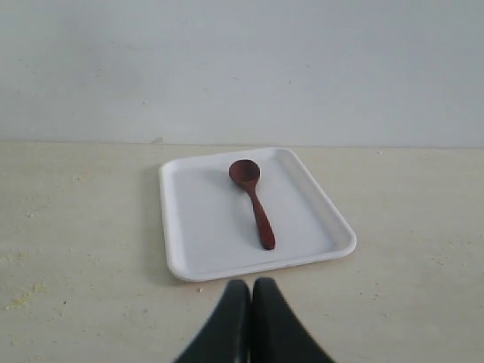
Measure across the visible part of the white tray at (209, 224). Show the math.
True size ≈ 19.6 cm
Edge pixels: (163, 223), (328, 200)
Apparent size = √((328 - 163)² + (223 - 200)²) = 167 px
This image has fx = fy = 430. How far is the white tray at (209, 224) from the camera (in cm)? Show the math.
Depth = focal length × true size / apparent size = 430 × 19.6 / 167 = 50.5 cm
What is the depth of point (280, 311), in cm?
9.6
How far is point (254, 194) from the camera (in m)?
0.54
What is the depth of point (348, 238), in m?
0.46
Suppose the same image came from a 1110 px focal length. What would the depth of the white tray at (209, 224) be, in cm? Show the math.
Depth = focal length × true size / apparent size = 1110 × 19.6 / 167 = 130.3 cm
